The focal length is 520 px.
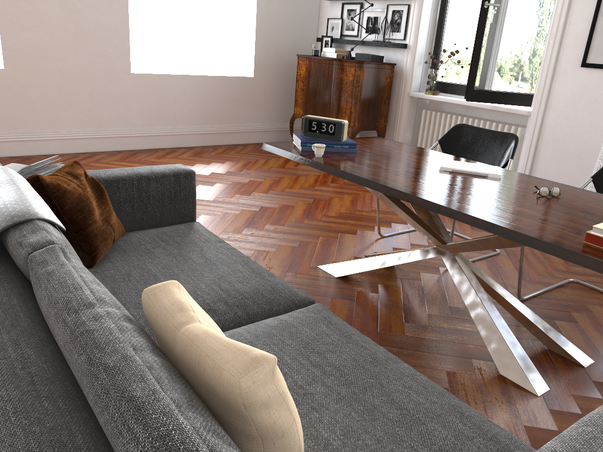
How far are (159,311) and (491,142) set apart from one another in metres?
3.21

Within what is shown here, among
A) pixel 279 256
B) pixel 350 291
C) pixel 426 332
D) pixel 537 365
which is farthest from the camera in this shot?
pixel 279 256

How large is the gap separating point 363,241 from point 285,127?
3.94 m

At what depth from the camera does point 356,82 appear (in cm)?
591

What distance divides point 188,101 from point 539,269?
4577mm

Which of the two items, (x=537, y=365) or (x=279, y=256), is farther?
(x=279, y=256)

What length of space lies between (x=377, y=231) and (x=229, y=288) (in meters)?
2.05

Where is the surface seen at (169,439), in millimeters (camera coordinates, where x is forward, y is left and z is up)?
(785, 199, -304)

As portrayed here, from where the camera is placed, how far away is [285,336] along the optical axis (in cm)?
182

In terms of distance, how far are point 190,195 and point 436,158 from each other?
4.86 feet

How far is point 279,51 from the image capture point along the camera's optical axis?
6997 millimetres

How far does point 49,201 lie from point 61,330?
3.98 feet

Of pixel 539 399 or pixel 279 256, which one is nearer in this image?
pixel 539 399

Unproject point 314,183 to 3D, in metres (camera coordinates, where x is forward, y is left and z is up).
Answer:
(5.40, -0.14, 0.56)

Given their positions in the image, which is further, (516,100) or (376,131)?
(376,131)

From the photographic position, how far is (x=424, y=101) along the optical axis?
20.8 ft

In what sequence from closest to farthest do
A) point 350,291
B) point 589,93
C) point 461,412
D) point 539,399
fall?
point 461,412 < point 539,399 < point 350,291 < point 589,93

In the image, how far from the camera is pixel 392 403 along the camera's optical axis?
151cm

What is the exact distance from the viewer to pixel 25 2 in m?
5.12

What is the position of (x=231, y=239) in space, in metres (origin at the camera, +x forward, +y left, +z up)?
(3.71, 0.50, -0.02)

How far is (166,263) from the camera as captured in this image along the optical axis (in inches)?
90.6

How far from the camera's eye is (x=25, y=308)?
1357 millimetres

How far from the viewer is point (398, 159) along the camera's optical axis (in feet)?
10.1
